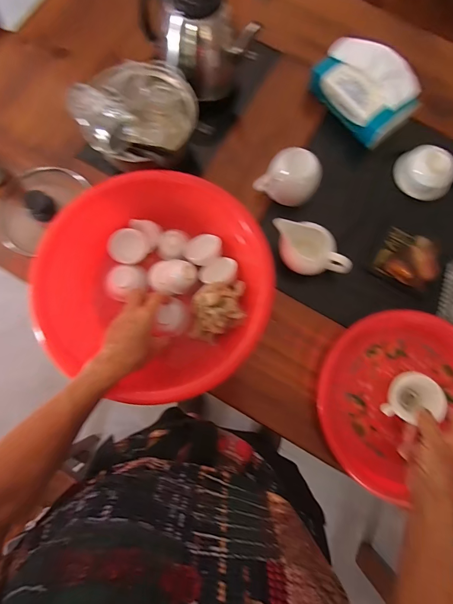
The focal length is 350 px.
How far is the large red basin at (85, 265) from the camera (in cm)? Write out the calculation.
Edges: (28, 284), (275, 284)
Physical size ≈ 34.1 cm
Size in the image = 275 - 28 = 247 px
Depth = focal length × physical size / size in the image = 350 × 34.1 / 247 = 48.3 cm
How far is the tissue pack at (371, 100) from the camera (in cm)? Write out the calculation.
Edges: (329, 47), (403, 123)
Physical size ≈ 17.2 cm
Size in the image = √((403 - 329)² + (123 - 47)²) = 106 px
Depth = focal length × physical size / size in the image = 350 × 17.2 / 106 = 56.8 cm
